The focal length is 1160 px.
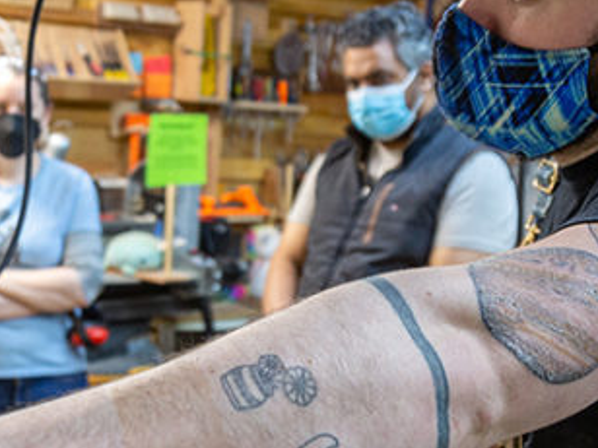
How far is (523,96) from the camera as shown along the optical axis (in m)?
1.21

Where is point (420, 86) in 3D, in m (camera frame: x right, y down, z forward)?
(0.30, -0.35, 2.96)

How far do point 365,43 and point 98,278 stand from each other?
0.99 m

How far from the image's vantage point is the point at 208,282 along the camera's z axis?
180 inches

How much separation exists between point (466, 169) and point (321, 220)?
442mm

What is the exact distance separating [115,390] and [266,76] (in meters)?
5.04

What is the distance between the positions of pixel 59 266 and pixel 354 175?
2.80 feet

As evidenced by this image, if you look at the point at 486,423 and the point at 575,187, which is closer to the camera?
the point at 486,423

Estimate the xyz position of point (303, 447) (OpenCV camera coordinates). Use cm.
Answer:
(0, 15, 77)

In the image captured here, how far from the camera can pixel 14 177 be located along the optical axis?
3.19 m

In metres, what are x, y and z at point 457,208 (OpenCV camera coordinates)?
(0.37, -0.04, 2.84)

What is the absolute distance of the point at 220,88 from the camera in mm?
5358

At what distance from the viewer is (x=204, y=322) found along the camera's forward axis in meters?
4.27

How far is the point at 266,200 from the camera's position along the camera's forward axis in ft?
19.0

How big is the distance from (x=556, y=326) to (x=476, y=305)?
0.19 feet

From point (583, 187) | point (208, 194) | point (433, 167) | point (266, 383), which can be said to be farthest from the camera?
point (208, 194)

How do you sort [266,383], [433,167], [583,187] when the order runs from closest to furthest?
[266,383] < [583,187] < [433,167]

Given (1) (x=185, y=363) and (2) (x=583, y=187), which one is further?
(2) (x=583, y=187)

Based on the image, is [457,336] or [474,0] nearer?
[457,336]

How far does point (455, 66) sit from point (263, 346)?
1.98 ft

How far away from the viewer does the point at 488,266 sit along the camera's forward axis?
89 cm

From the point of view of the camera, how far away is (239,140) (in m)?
5.72

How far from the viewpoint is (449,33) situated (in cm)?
129
